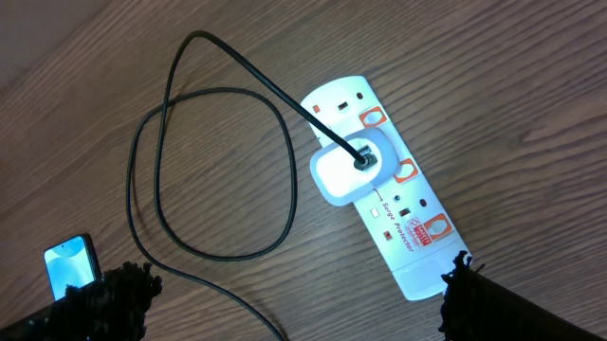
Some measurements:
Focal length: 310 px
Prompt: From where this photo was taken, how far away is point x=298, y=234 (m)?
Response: 0.316 metres.

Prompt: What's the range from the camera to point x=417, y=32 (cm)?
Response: 29.1 centimetres.

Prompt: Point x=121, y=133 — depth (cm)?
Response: 38.1 centimetres.

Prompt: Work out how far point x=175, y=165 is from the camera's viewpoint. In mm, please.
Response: 358 millimetres.

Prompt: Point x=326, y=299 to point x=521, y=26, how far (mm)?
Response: 308 millimetres.

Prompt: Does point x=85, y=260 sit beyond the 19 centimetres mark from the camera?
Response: Yes.

